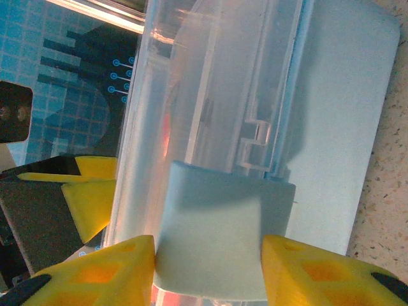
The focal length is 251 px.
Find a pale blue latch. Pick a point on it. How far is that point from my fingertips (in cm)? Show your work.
Where the fingertips would meet: at (208, 248), depth ≈ 9.3 cm
Pale blue latch: at (220, 236), depth ≈ 8.7 cm
Forward = object depth - fingertip depth = 8.7 - 9.3 = -0.6 cm
Right of the fingertips ≈ 0.4 cm
Down from the fingertips ≈ -0.6 cm
Straight-line distance = √(forward² + right² + down²) = √((-0.6)² + 0.4² + (-0.6)²) = 0.9 cm
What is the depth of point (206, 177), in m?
0.085
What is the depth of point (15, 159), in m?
0.611
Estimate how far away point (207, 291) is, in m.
0.089
